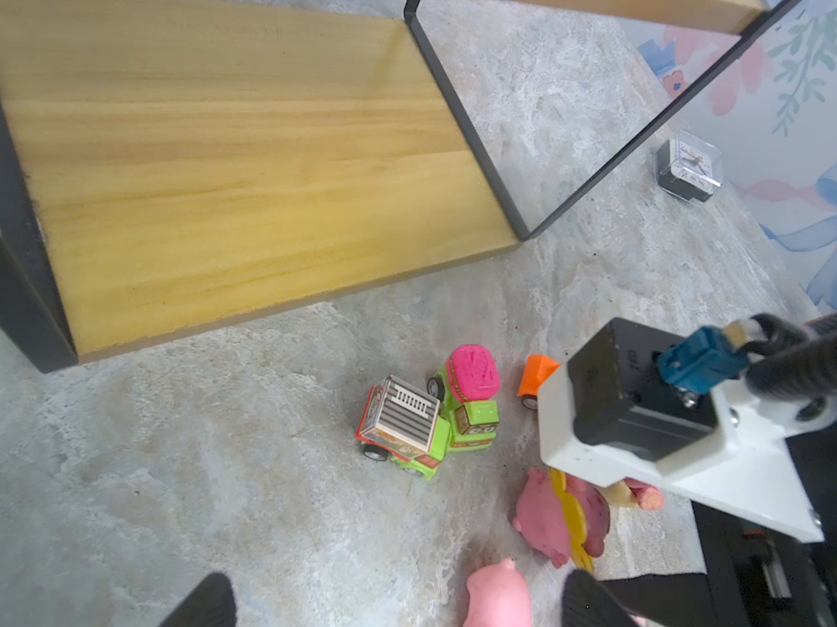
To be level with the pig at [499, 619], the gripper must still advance 6.8 cm.
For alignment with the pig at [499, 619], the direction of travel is right.
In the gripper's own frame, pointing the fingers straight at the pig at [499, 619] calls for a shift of 4.8 cm right and 11.3 cm down.
